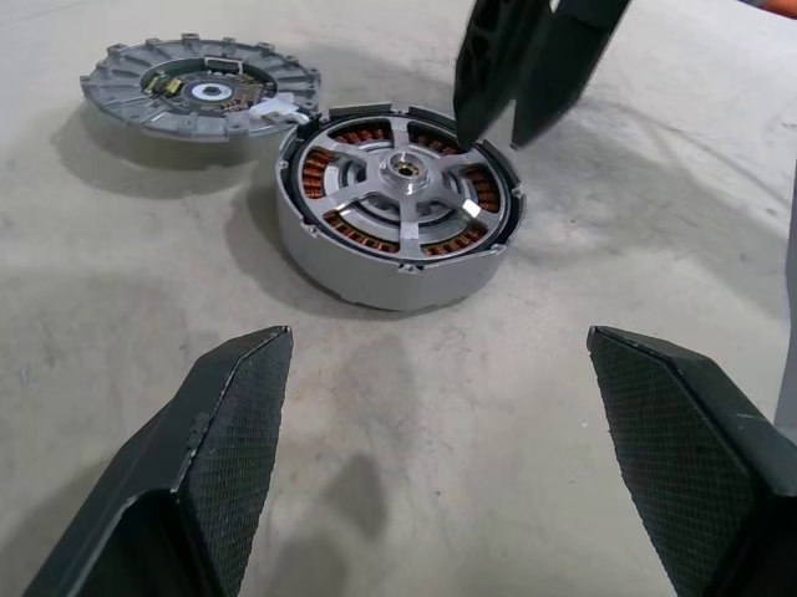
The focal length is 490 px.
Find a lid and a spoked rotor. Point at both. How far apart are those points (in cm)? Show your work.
Lid: at (201, 87), depth ≈ 20.5 cm
Spoked rotor: at (401, 189), depth ≈ 18.3 cm
Difference in the image plane ≈ 9.7 cm
Depth difference = 20.5 − 18.3 = 2.2 cm
Total distance = √(difference in the image plane² + depth difference²) = √(9.7² + 2.2²) = 9.9 cm
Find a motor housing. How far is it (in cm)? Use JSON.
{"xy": [396, 218], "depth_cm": 17.7}
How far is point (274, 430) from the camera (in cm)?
9.3
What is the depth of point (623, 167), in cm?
26.9
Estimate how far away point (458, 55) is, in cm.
17.3
